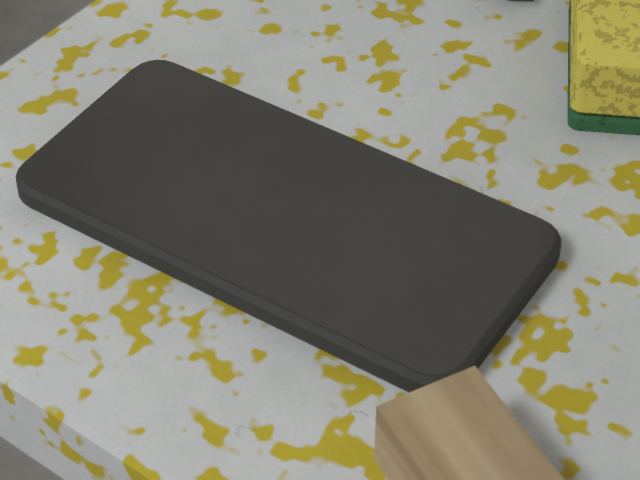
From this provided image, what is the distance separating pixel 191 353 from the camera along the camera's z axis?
1.358ft

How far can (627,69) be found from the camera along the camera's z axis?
0.457m

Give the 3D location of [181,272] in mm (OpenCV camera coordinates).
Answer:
(-36, 9, 427)

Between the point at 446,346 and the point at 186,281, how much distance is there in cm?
7.2

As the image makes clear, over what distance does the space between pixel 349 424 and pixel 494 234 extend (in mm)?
71

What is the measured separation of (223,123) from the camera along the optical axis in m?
0.465

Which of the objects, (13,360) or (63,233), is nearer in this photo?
(13,360)

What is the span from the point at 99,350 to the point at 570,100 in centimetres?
15.7

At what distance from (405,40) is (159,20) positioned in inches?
3.07

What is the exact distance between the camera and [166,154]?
0.455m

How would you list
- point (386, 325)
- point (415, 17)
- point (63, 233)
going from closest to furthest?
point (386, 325) < point (63, 233) < point (415, 17)

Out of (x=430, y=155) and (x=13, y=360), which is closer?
(x=13, y=360)

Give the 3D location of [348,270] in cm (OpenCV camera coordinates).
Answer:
(0.7, 0.8, 42.3)

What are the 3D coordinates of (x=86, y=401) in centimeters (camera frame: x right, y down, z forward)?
(-5.8, 4.0, 40.2)

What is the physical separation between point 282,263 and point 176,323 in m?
0.032

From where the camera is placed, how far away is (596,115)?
47.1cm

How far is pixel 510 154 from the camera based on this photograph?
0.468 meters

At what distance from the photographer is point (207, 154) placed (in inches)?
17.93

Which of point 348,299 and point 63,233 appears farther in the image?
point 63,233

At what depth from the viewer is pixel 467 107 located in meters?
0.483

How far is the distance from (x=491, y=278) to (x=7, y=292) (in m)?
0.127

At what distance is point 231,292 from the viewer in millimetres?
420

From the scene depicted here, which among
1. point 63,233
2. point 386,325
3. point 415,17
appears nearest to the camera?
point 386,325
